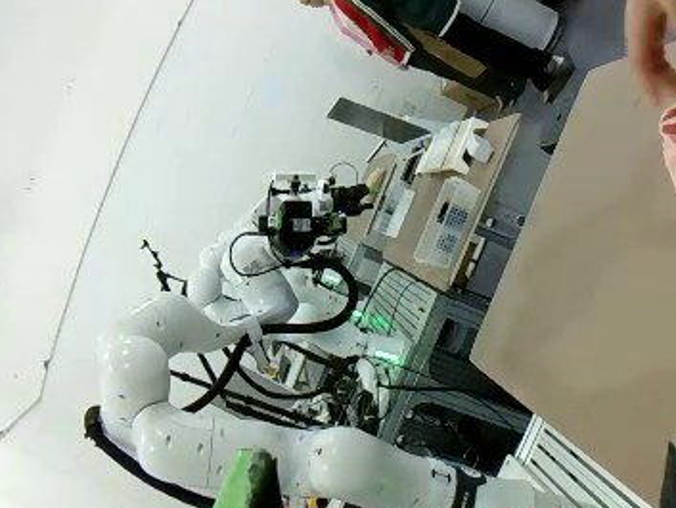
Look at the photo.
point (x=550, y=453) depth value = 109.5 centimetres
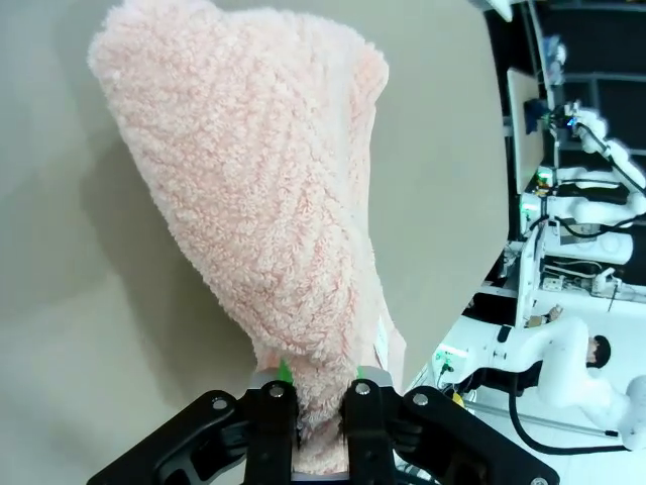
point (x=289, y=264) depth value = 10.8 centimetres
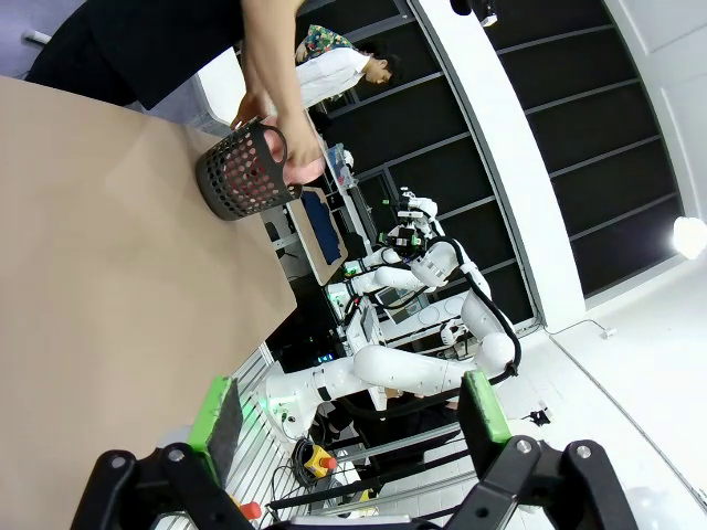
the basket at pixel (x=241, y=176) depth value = 88.0 centimetres
